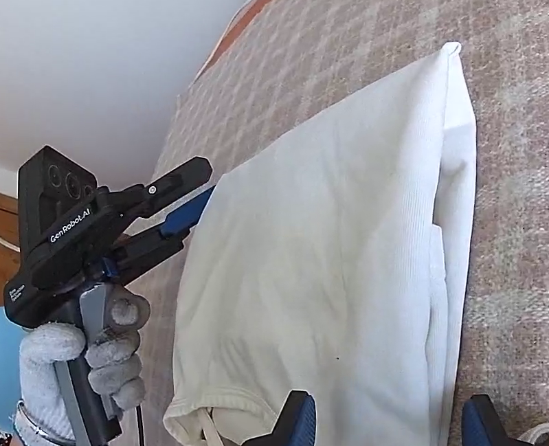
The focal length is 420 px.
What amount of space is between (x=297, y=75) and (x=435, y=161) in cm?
19.6

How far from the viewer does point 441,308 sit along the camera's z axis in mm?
119

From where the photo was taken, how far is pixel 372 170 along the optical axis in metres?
0.154

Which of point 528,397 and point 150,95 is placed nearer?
point 528,397

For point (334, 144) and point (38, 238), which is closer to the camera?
point (334, 144)

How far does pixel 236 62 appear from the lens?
48.7 centimetres

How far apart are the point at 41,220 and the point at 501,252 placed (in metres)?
0.309

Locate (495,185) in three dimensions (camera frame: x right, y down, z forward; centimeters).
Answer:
(7.0, -1.4, 12.5)

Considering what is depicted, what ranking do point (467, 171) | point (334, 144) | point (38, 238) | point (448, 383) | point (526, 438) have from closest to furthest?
1. point (526, 438)
2. point (448, 383)
3. point (467, 171)
4. point (334, 144)
5. point (38, 238)

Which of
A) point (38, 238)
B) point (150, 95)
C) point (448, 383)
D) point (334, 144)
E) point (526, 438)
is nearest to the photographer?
point (526, 438)

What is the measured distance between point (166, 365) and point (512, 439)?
12.74 inches

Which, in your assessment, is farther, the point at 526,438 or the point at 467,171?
the point at 467,171

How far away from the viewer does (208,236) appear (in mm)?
276

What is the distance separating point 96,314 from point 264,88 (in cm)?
22.6

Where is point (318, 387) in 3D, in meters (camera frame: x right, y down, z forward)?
(0.014, 0.058, 0.144)

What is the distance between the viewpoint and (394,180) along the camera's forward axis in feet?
0.458

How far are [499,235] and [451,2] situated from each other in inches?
5.45

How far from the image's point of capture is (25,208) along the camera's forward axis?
30.1cm

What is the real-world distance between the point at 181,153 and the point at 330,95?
0.345 m

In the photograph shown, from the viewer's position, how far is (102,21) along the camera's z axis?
0.800 m

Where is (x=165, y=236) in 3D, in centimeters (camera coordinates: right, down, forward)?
(-9.3, 0.8, 35.7)

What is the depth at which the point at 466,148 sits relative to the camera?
5.47 inches

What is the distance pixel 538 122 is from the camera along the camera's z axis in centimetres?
11.7
